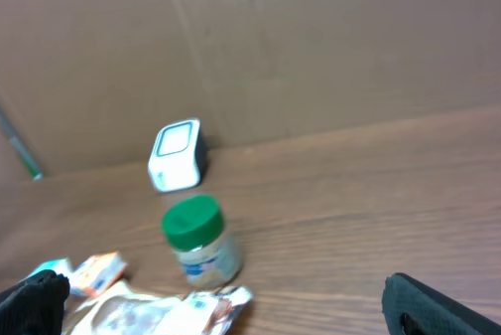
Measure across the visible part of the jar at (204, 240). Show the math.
Physical span: about 5.7 cm
Opposite edges: (177, 255), (226, 230)
Apparent span = sqrt((226 - 177)^2 + (255 - 230)^2) = 55 px
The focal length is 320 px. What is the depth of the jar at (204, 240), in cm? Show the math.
Depth = focal length * physical span / apparent span = 320 * 5.7 / 55 = 33.2 cm
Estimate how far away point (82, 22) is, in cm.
67.1
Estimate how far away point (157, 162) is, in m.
0.58
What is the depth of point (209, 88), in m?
0.65
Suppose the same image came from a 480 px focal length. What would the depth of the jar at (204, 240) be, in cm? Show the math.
Depth = focal length * physical span / apparent span = 480 * 5.7 / 55 = 49.7 cm
